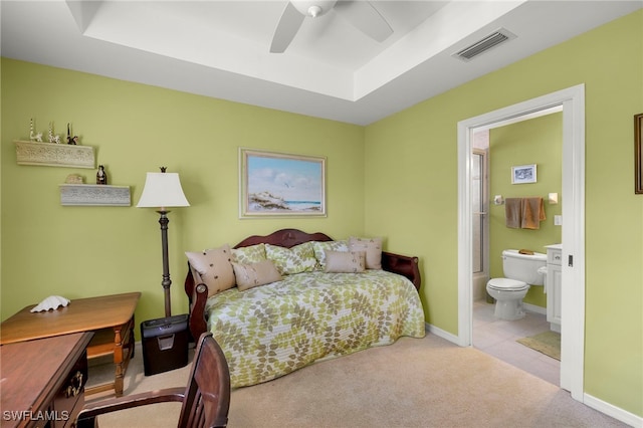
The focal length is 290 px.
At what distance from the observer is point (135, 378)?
7.42 ft

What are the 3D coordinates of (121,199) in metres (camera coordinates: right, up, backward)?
(-1.80, 0.13, -2.59)

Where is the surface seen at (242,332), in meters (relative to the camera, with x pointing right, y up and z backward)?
(-0.59, -0.88, -2.15)

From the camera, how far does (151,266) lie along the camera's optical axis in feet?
9.00

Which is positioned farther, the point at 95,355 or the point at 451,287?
the point at 451,287

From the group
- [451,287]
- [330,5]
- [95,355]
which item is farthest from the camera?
[451,287]

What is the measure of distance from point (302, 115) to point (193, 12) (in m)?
1.60

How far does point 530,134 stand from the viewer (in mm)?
3746

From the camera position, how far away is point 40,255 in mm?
2348

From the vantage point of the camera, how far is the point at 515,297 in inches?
131

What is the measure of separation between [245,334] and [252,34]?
243cm

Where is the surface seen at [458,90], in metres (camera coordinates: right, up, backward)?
(1.33, 1.19, -2.79)

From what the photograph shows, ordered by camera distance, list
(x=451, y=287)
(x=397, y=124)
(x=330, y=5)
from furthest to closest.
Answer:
(x=397, y=124) → (x=451, y=287) → (x=330, y=5)

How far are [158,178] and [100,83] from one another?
105 centimetres

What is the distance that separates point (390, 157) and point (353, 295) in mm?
1857

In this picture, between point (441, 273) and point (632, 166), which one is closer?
point (632, 166)

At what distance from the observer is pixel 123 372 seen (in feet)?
6.72

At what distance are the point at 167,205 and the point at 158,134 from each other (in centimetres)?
86

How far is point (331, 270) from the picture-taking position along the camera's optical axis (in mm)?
3145

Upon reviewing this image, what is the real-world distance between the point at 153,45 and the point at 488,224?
4.45m

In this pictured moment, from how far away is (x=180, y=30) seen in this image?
2.26 meters

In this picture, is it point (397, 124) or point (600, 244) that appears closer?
point (600, 244)

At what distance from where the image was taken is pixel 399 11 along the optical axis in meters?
2.16
